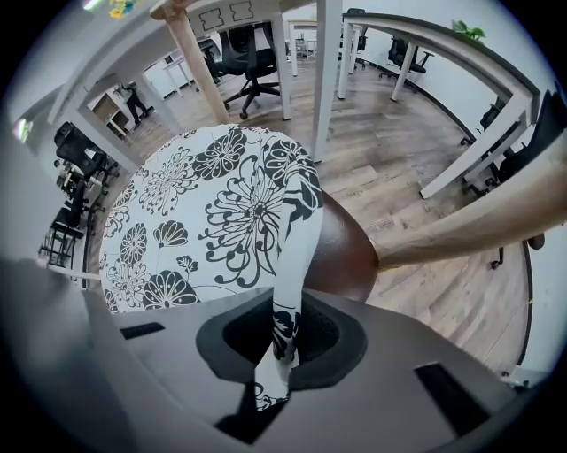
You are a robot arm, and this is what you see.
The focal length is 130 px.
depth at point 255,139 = 6.1 inches
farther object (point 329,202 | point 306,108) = point 306,108
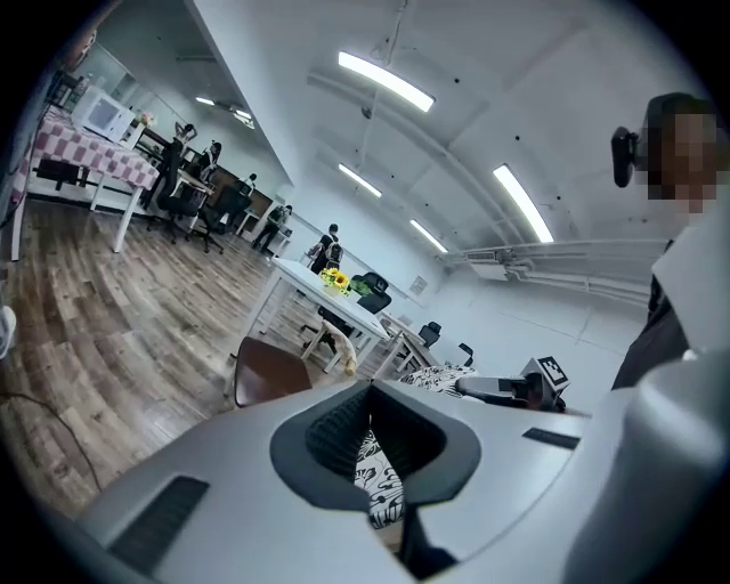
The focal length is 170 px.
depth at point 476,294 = 164.6 inches
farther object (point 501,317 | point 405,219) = point 405,219
